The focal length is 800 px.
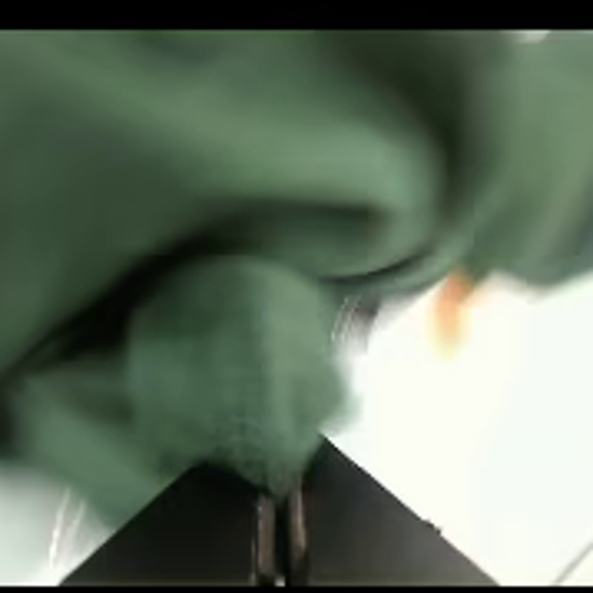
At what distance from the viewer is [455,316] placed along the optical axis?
0.385 m

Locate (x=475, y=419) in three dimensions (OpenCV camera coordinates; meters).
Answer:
(0.090, 0.062, 0.401)

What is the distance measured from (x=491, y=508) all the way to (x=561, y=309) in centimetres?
11.8

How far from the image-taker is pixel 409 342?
1.195 ft

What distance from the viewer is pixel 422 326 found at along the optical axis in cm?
37.0

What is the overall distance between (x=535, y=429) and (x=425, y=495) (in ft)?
0.304

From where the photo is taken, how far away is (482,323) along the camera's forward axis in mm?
399

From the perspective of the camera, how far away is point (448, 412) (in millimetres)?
387

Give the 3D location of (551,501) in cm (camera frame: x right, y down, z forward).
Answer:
(14.5, 11.7, 45.1)

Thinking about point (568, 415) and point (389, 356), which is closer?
point (389, 356)

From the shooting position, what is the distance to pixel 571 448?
0.461 meters

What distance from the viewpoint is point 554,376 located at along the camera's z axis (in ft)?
1.463

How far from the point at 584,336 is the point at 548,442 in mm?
67

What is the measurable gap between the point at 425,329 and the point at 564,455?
0.149m

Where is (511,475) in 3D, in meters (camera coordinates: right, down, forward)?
(0.115, 0.096, 0.424)

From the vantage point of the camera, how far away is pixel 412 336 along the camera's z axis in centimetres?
36.5

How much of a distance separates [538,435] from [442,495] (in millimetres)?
83

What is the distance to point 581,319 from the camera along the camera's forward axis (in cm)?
45.9

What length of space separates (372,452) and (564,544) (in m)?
0.181
